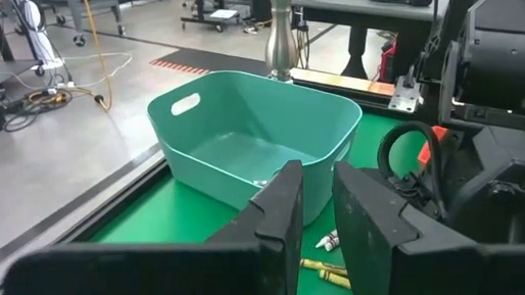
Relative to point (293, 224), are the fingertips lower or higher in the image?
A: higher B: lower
A
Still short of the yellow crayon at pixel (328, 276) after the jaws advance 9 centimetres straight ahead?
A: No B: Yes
B
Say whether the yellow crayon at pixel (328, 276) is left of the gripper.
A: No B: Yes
A
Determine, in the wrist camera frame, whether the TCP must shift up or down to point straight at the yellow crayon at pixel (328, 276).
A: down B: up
A
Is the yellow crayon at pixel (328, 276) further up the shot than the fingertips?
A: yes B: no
B
